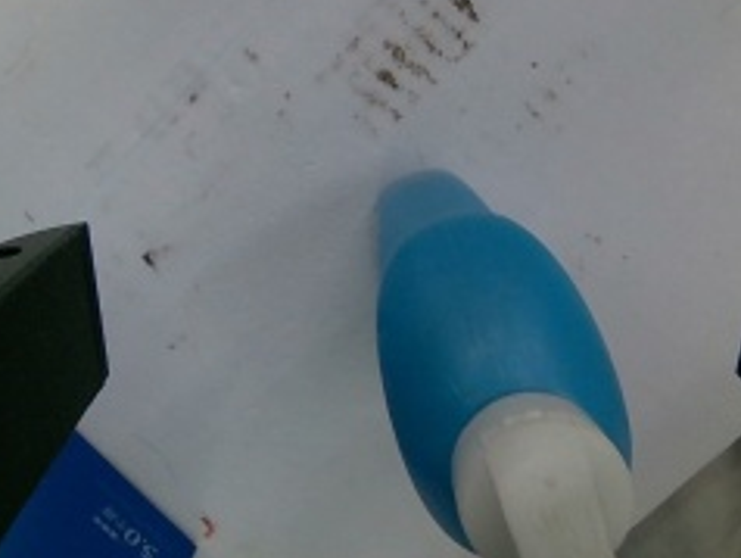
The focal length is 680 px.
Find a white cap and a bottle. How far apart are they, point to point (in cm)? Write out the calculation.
White cap: pixel (543, 475), depth ~ 11.9 cm
Bottle: pixel (499, 381), depth ~ 13.8 cm
Offset in the image plane ~ 1.3 cm
Depth offset = 13.8 - 11.9 = 1.9 cm
Total distance = sqrt(offset in the image plane**2 + depth offset**2) = sqrt(1.3**2 + 1.9**2) = 2.3 cm
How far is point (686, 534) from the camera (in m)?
0.470
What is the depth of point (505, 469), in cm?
12.1
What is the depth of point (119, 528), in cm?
29.9
